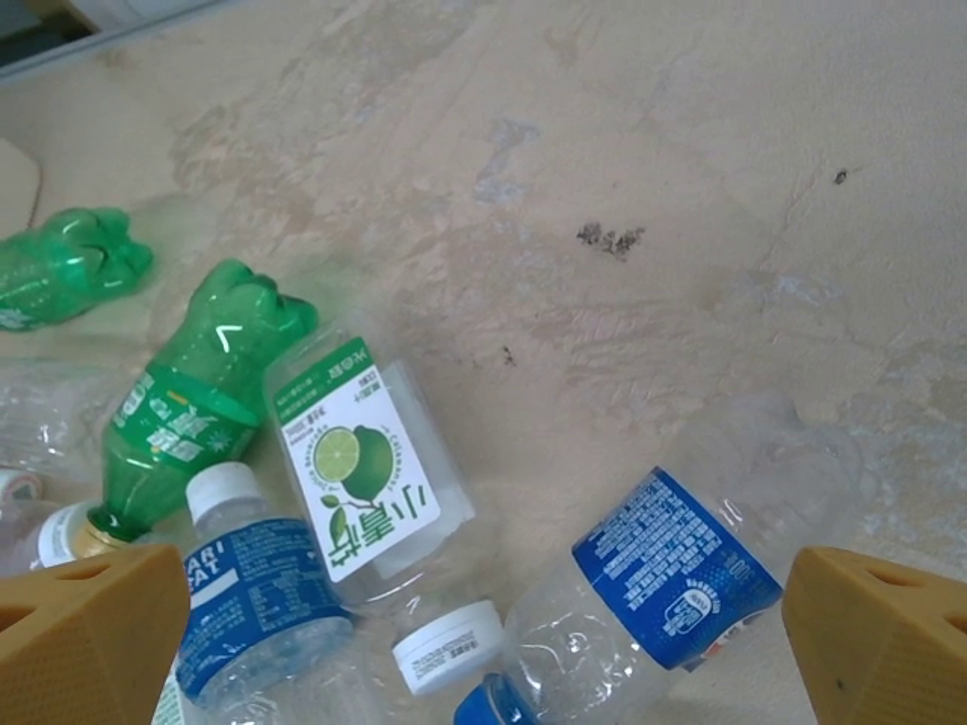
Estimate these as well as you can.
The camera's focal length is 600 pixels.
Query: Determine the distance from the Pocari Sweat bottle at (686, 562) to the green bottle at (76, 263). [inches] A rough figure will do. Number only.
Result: 15
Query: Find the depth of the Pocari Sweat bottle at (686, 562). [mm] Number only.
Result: 172
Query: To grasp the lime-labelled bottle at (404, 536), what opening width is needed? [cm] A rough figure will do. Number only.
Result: 6
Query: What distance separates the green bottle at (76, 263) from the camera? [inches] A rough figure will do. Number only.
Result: 14
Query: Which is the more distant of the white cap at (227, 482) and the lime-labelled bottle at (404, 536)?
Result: white cap
